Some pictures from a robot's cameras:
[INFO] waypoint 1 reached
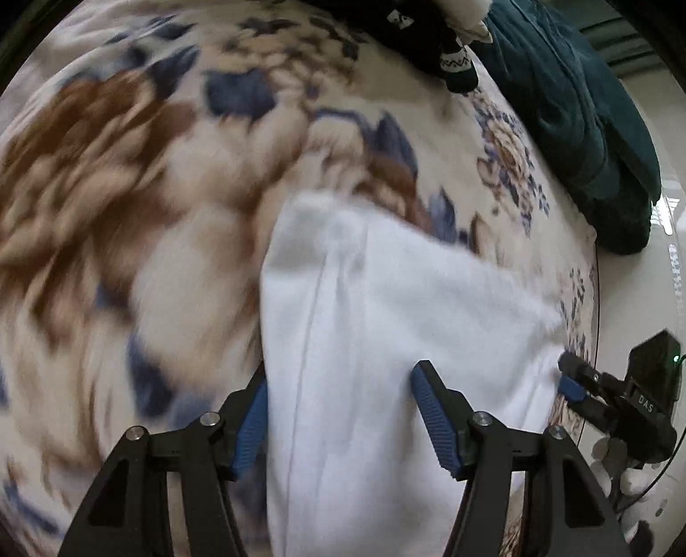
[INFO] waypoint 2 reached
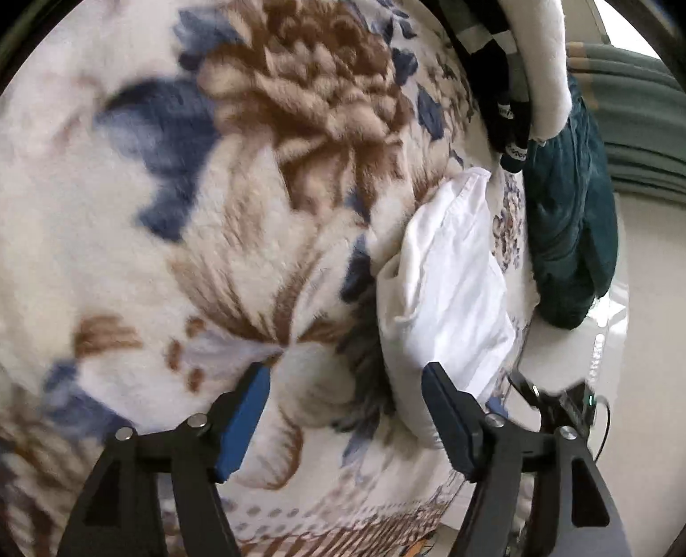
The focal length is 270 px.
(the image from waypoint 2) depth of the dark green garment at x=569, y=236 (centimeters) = 49
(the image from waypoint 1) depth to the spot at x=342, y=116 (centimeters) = 16
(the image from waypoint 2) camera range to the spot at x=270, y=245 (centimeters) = 12
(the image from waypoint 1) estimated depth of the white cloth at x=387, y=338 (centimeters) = 13
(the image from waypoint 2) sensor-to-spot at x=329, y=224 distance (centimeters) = 14
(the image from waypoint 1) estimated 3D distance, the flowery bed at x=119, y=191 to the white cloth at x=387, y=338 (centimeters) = 15
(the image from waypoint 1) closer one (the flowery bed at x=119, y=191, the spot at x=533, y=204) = flowery bed at x=119, y=191
